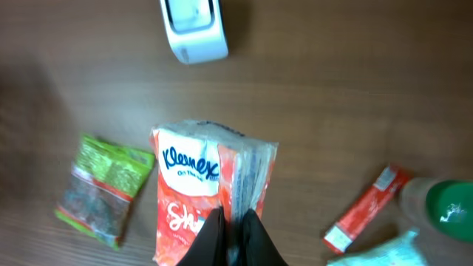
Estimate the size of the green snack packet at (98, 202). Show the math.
Physical size ≈ 15.9 cm
Edges: (87, 234), (119, 146)
Size in the image = sqrt((119 - 87)^2 + (234 - 146)^2) = 94 px
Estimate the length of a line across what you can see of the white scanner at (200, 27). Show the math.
Physical size ≈ 8.9 cm
Edges: (167, 34), (222, 23)
Size in the image = sqrt((222 - 167)^2 + (34 - 23)^2) = 56 px
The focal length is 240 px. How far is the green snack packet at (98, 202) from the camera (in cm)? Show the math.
Distance = focal length * physical size / size in the image = 240 * 15.9 / 94 = 40.6 cm
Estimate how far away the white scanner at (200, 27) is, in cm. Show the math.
Distance = focal length * physical size / size in the image = 240 * 8.9 / 56 = 38.1 cm
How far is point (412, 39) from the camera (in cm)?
37.0
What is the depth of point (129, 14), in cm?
46.5
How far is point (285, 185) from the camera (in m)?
0.380
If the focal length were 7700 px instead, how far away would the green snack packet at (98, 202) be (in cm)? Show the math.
Distance = focal length * physical size / size in the image = 7700 * 15.9 / 94 = 1302.4 cm
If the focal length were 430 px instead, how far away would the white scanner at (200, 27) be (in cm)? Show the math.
Distance = focal length * physical size / size in the image = 430 * 8.9 / 56 = 68.3 cm
